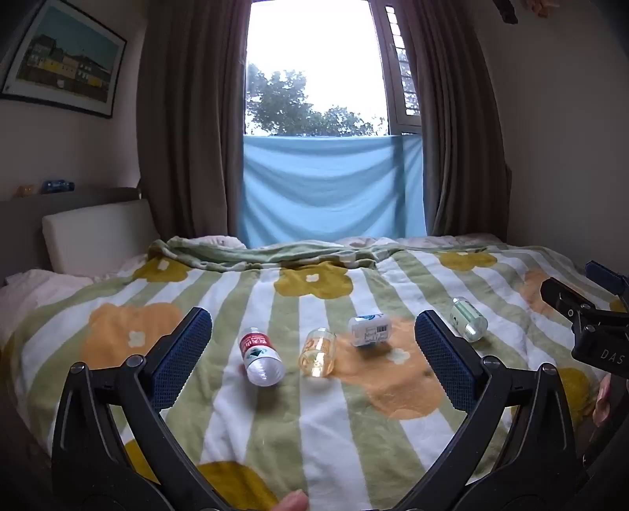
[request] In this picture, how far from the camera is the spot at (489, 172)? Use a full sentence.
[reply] Looking through the camera, the spot at (489, 172) is about 113.7 cm away.
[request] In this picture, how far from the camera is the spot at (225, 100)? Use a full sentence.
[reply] Looking through the camera, the spot at (225, 100) is about 100.4 cm away.
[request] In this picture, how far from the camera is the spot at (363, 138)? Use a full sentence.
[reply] Looking through the camera, the spot at (363, 138) is about 128.8 cm away.
